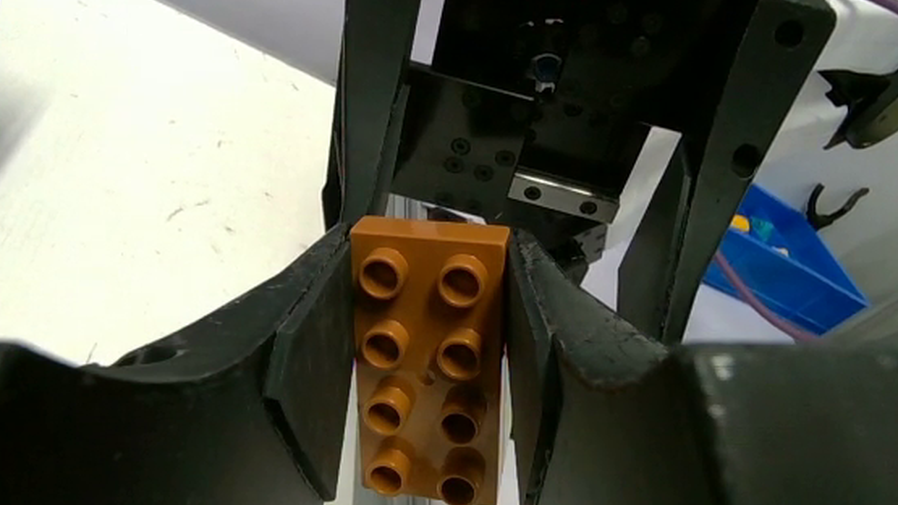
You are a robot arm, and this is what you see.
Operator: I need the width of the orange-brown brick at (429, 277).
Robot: 1.2 in
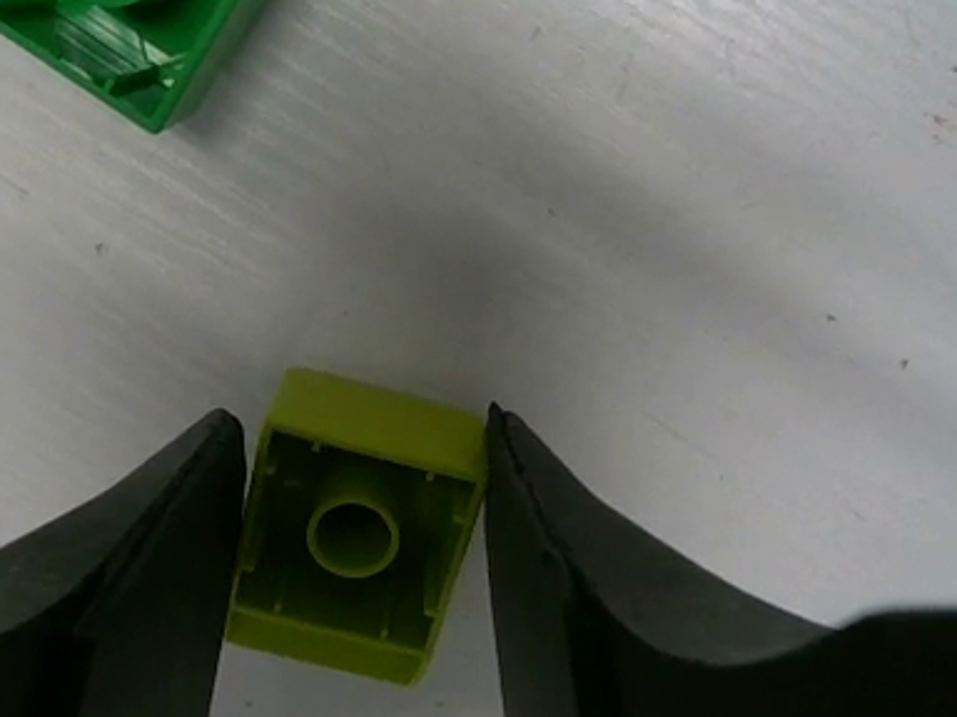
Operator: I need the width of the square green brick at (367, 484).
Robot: 1.2 in
